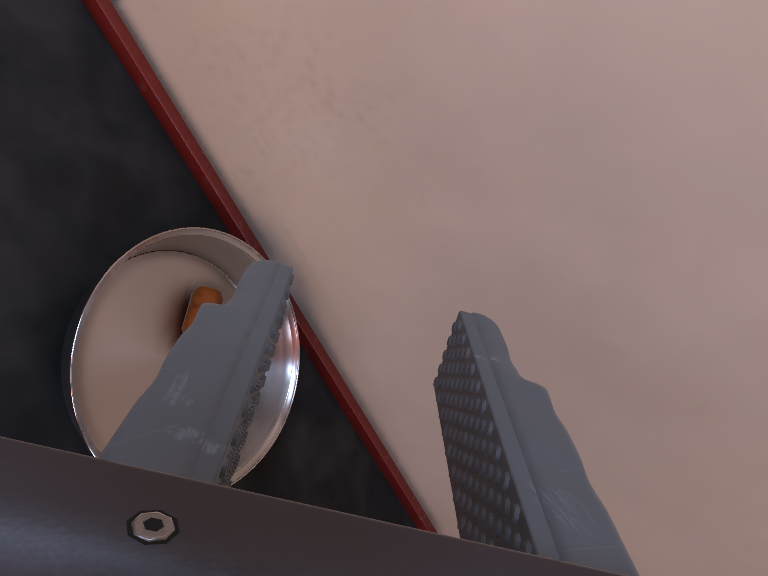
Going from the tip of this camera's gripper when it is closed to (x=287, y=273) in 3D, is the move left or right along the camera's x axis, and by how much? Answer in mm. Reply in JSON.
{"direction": "left", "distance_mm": 19}

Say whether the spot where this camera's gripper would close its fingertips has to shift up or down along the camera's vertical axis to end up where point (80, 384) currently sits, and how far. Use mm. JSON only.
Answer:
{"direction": "down", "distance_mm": 39}

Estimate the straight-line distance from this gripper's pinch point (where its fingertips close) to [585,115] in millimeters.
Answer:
161

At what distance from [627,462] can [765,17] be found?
27.9 centimetres

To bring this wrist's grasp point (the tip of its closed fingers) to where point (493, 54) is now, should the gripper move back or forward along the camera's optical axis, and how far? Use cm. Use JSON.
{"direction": "forward", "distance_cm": 10.7}

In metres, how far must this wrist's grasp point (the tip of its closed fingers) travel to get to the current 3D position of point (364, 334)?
0.292

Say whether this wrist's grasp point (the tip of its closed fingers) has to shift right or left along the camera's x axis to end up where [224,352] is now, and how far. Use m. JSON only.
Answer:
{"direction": "left", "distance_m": 0.023}

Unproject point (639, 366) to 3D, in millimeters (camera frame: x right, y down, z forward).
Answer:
(137, 42, 369)

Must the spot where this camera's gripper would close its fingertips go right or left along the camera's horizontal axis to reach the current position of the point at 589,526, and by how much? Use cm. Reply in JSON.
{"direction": "right", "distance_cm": 3.6}

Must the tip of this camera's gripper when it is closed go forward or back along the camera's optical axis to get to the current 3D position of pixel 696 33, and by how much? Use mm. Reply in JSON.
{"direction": "forward", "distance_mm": 63}

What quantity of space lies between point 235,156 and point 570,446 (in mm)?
336

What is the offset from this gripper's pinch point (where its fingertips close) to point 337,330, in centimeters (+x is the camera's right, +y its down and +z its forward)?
(-2.8, 1.9, 30.5)

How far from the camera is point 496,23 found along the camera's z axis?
0.283 metres

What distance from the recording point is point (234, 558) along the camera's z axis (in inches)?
2.51

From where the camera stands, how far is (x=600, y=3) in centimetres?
25.8

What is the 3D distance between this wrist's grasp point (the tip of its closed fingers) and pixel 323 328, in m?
0.315

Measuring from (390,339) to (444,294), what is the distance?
72mm

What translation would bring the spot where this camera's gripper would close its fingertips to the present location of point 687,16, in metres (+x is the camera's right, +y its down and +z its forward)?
(0.113, -0.107, 0.061)

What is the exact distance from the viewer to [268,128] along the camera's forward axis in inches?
15.32

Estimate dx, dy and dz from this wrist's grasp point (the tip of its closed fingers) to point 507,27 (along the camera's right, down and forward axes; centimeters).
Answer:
(5.5, -11.7, 9.6)
